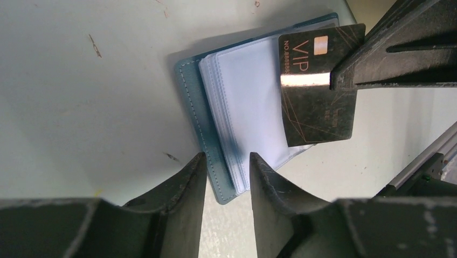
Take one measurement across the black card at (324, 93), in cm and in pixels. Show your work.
True size ≈ 8.2 cm
Opposite edges: (321, 29), (327, 141)
Apparent size = sqrt((327 - 321)^2 + (141 - 29)^2) = 112 px
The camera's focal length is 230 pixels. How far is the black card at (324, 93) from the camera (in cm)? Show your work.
Distance from the camera = focal length * true size / apparent size = 230 * 8.2 / 112 = 16.8 cm
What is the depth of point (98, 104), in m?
0.115
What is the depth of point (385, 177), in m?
0.320
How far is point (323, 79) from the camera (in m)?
0.159
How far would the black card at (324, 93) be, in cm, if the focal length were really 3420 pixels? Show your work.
Distance from the camera = focal length * true size / apparent size = 3420 * 8.2 / 112 = 250.4 cm
